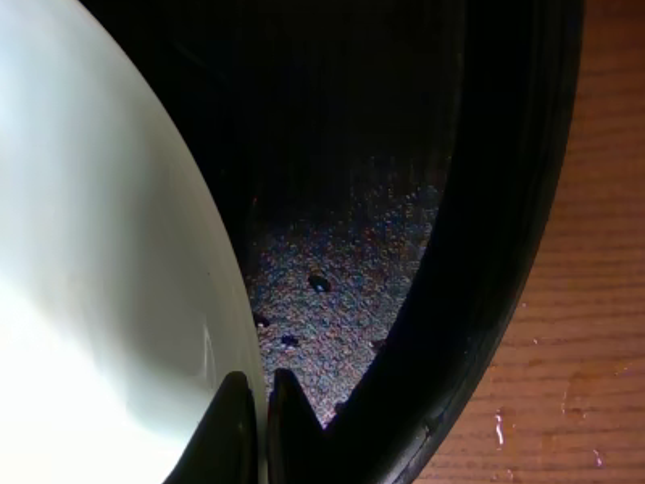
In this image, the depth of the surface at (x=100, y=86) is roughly 10 centimeters.
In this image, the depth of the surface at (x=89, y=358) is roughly 11 centimeters.
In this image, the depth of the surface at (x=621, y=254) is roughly 14 centimeters.
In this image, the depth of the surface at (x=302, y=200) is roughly 13 centimeters.
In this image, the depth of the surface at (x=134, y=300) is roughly 11 centimeters.
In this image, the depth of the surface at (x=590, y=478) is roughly 16 centimeters.
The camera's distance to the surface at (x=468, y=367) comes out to 13 centimeters.
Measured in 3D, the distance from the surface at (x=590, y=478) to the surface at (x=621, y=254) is 6 centimeters.
